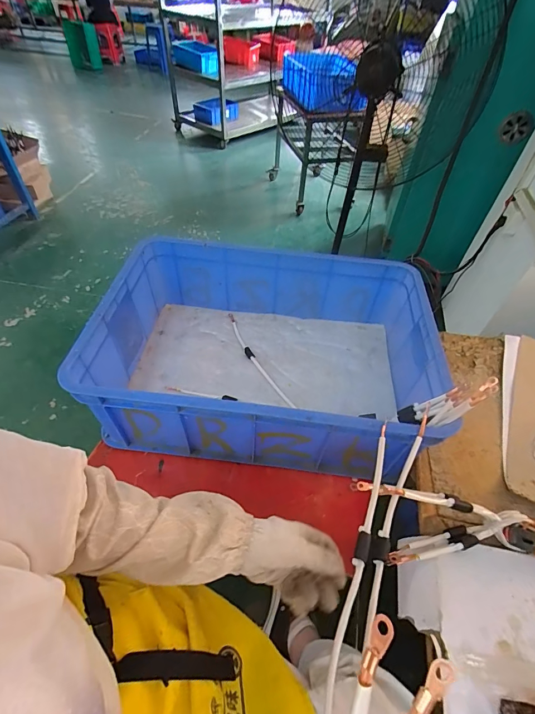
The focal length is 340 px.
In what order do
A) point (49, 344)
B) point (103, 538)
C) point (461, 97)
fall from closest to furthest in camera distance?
point (103, 538)
point (461, 97)
point (49, 344)

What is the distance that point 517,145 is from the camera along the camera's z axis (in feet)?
5.005

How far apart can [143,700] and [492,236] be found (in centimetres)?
169.5

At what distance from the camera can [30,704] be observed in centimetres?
17.4

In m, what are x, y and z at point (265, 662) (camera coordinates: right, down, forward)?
(-0.002, 0.360, 0.406)

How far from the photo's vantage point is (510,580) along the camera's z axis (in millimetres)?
474

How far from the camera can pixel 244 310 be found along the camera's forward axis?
2.902ft

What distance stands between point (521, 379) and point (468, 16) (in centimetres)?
144.4

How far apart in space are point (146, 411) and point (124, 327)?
0.206m

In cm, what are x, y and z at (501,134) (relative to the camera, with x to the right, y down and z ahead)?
(100.7, -95.6, 148.2)

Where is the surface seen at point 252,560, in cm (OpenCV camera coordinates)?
(-1.7, 22.9, 38.7)

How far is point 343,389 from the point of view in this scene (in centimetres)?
77.4

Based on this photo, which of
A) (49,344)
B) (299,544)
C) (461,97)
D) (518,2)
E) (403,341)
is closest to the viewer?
(299,544)

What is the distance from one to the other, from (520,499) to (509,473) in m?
0.049

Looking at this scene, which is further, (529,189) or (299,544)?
(529,189)

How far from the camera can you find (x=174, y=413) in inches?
20.94

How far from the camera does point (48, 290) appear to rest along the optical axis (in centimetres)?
203.1

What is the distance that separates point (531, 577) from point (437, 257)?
1.924 metres

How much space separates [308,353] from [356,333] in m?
0.142

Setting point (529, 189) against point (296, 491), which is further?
point (529, 189)

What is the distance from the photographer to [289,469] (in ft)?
2.082

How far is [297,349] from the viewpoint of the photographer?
0.825 metres

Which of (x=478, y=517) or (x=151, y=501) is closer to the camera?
(x=151, y=501)
